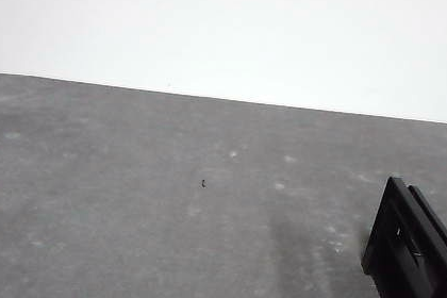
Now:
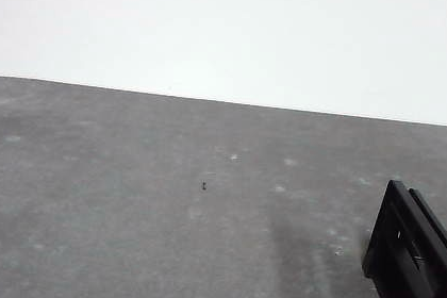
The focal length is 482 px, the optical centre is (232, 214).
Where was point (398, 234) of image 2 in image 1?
[398, 231]
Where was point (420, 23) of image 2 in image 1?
[420, 21]
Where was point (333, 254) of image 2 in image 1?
[333, 251]
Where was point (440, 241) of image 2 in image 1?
[439, 237]
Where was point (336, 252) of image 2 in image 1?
[336, 249]
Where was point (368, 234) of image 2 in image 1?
[368, 231]
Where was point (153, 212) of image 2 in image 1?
[153, 209]
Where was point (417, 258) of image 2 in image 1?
[417, 255]
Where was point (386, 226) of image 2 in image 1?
[386, 223]
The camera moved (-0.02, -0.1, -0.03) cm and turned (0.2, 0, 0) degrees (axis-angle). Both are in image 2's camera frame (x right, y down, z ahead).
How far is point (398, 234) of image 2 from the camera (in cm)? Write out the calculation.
In image 1: (398, 231)
Lens distortion: small
Corrected for the turn = (398, 231) rotated by (-0.2, 0, 0) degrees = (398, 233)
Shift in y = 233 - 234 = -1 px, too small to triangulate
Depth by eye ≈ 32.8 cm
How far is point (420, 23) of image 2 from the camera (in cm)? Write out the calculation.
In image 1: (420, 21)
Lens distortion: small
Corrected for the turn = (420, 21) rotated by (-0.2, 0, 0) degrees = (420, 23)
Shift in x = 420 - 420 = 0 px, too small to triangulate
Depth by eye ≈ 64.7 cm
